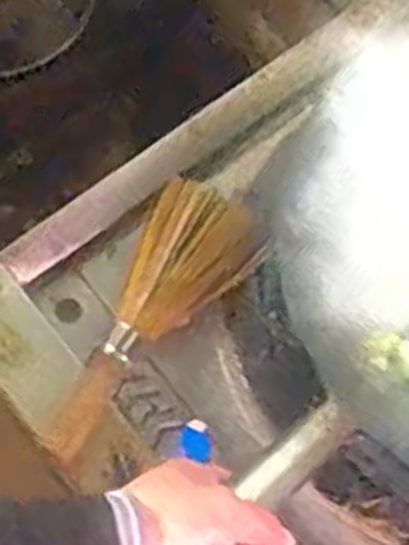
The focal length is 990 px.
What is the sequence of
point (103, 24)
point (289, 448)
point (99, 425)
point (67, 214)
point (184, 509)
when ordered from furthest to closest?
point (103, 24) → point (67, 214) → point (99, 425) → point (289, 448) → point (184, 509)

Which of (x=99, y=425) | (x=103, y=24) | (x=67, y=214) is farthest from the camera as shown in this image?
(x=103, y=24)

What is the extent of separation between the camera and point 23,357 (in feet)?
2.660

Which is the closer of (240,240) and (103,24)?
(240,240)

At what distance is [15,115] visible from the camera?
163.7 cm

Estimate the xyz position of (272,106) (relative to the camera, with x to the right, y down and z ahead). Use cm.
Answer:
(5.9, -14.6, 92.3)

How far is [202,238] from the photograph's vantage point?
33.08 inches

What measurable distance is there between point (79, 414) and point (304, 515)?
0.220 metres

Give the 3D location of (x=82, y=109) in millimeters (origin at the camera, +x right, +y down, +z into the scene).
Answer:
(-199, -260, 1629)

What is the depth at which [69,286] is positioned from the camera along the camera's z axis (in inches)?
35.02

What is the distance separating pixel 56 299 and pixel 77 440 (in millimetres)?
161

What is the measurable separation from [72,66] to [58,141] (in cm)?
11.9

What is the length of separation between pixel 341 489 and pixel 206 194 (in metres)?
0.276

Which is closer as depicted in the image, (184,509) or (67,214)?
(184,509)

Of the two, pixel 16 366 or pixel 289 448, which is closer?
pixel 289 448

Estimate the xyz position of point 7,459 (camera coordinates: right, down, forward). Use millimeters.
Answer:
(-301, 285, 1473)

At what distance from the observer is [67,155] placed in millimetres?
1643

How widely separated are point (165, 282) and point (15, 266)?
13.6cm

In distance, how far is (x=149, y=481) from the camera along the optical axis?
0.546 m

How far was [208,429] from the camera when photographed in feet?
2.775

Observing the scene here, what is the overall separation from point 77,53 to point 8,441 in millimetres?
625

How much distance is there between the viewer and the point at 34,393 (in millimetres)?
799

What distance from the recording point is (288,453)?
633 mm
